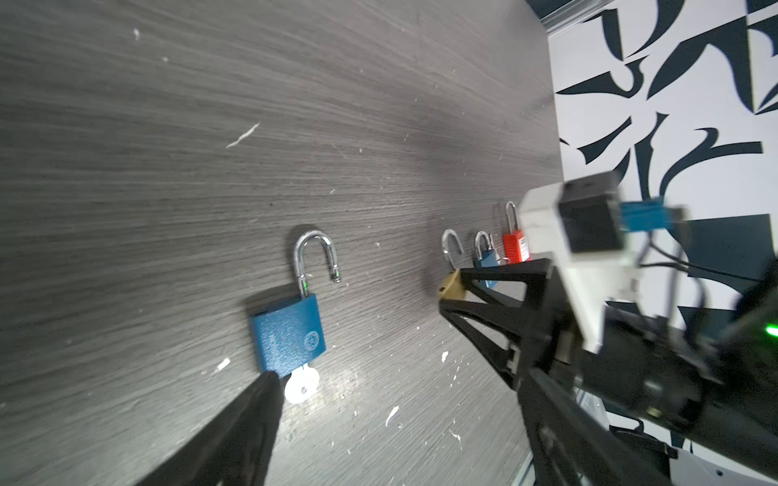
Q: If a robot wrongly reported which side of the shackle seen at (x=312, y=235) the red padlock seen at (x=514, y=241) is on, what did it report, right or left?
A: left
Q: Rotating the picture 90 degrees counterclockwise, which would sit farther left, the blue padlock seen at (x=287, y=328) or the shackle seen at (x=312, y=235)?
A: the shackle
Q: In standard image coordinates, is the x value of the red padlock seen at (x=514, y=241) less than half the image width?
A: no
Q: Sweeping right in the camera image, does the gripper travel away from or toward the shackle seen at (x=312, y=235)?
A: away from
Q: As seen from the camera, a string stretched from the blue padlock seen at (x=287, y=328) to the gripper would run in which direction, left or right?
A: right
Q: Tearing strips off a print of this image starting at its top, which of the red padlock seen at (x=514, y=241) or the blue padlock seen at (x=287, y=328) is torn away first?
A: the red padlock
